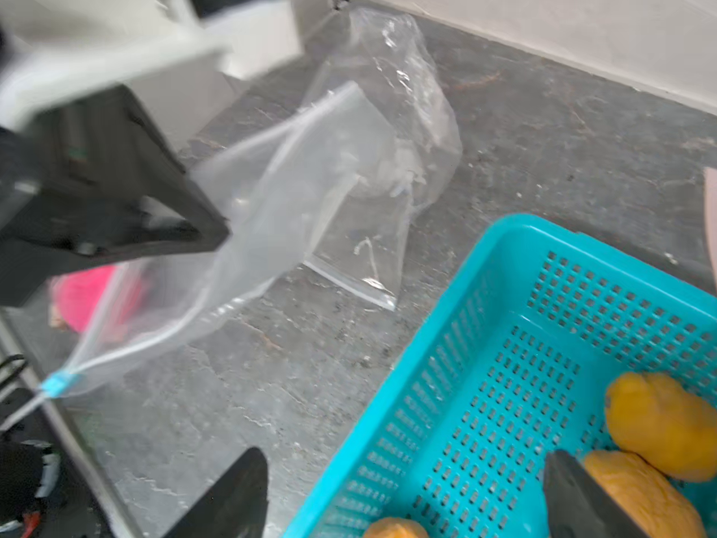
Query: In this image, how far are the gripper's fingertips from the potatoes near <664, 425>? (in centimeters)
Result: About 25.6 cm.
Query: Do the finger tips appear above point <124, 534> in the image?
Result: Yes.
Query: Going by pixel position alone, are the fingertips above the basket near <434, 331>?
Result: No.
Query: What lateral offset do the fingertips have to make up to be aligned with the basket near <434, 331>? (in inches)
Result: 0.6 in right to line up with the basket near <434, 331>.
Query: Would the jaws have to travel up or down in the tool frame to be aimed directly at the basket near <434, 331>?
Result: For pointing at the basket near <434, 331>, the required vertical shift in the gripper's own frame is down.
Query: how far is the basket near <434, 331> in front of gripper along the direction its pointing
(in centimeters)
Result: The basket near <434, 331> is 16.1 cm ahead.
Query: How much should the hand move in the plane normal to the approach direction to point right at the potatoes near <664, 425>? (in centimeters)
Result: The alignment correction needed for the potatoes near <664, 425> in gripper coordinates is 17.7 cm right and 13.6 cm down.
